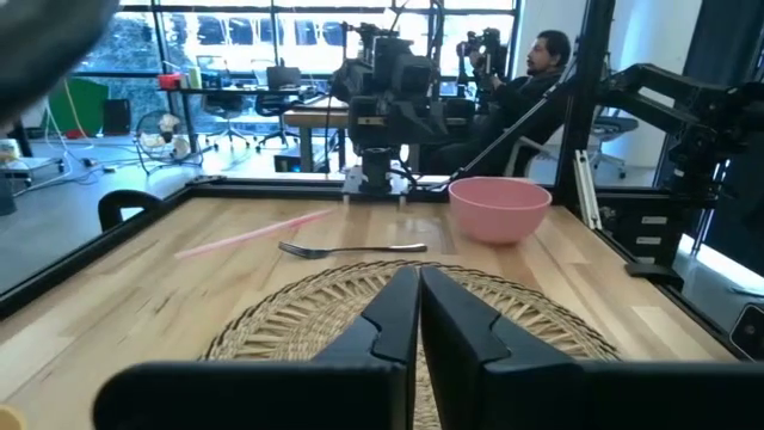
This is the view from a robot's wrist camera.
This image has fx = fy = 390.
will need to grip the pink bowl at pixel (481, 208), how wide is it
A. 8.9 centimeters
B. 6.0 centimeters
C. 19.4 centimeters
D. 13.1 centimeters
D
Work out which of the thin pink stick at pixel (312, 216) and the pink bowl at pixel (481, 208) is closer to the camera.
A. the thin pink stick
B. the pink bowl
B
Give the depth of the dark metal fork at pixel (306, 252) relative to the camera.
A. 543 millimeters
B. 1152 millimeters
A
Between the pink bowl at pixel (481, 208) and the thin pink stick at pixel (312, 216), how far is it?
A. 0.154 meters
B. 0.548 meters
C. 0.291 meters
C
